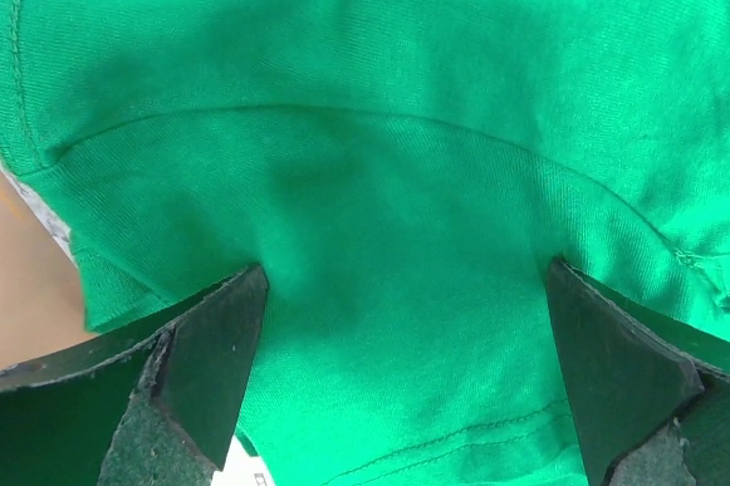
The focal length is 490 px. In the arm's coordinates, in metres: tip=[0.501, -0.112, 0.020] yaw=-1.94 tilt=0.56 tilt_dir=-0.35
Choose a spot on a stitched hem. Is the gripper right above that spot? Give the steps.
Stitched hem: pixel (415, 448)
Going straight down, the gripper lands at: (403, 276)
Error right in the picture ≈ 0.003 m
Error up in the picture ≈ -0.069 m
Picture right, in the arm's axes = (cos(yaw), sin(yaw)) = (cos(-1.94), sin(-1.94)) = (-0.361, -0.933)
Picture up, in the arm's axes = (-sin(yaw), cos(yaw)) = (0.933, -0.361)
Move = error right × picture right + error up × picture up = 0.003 × (-0.361, -0.933) + (-0.069) × (0.933, -0.361) = (-0.065, 0.022) m
Target = tip + move = (0.501, -0.112) + (-0.065, 0.022) = (0.436, -0.090) m
Distance to move = √((-0.065)² + 0.022²) = 0.069 m
Lined up (within 0.02 m)? 0.069 ≥ 0.02, so no
